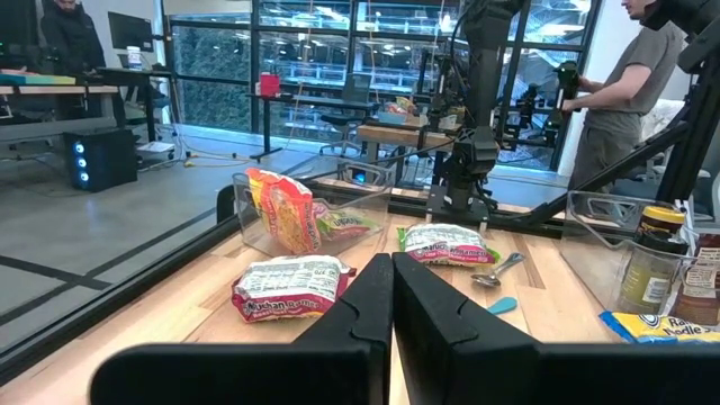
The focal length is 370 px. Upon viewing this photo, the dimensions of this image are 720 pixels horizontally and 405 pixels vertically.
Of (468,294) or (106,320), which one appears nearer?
(106,320)

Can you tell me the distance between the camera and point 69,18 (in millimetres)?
3184

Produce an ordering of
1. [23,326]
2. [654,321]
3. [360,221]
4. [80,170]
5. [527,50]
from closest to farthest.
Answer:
[654,321] → [360,221] → [23,326] → [80,170] → [527,50]

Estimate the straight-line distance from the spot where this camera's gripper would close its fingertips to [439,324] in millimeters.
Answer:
45

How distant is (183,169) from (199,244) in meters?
4.067

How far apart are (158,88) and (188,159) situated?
1.057 metres

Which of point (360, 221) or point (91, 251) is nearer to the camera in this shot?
point (360, 221)

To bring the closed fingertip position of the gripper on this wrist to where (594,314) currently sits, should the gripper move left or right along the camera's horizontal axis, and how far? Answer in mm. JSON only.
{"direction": "right", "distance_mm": 290}

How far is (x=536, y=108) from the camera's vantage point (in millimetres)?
3988

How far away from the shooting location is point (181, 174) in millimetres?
3951

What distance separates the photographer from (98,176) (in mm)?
3198

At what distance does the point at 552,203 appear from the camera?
70.5cm

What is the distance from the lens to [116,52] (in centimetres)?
355.0

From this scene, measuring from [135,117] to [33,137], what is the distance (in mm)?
1677

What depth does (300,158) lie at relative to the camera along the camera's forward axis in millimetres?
4579

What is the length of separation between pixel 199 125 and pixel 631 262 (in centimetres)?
540.9

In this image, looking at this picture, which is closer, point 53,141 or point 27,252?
point 27,252

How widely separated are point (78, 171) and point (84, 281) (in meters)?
1.707

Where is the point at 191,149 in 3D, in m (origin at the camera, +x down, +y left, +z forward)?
(-0.760, 2.255, 4.800)

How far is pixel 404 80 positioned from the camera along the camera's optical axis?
171.34 inches

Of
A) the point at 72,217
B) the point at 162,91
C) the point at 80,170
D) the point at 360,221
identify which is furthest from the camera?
the point at 162,91

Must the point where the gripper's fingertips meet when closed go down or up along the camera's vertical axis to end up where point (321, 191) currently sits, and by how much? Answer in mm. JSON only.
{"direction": "up", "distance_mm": 52}

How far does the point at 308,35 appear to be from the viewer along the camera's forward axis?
4.423 metres

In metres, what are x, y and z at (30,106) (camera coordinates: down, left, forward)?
(-0.822, 2.718, 2.958)

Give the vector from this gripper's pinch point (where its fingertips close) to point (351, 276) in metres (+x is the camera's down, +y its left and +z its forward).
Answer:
(0.064, 0.023, 0.325)

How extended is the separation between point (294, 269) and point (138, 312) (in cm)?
17.6

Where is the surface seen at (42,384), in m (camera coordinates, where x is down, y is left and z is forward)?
(0.147, 0.265, 0.299)
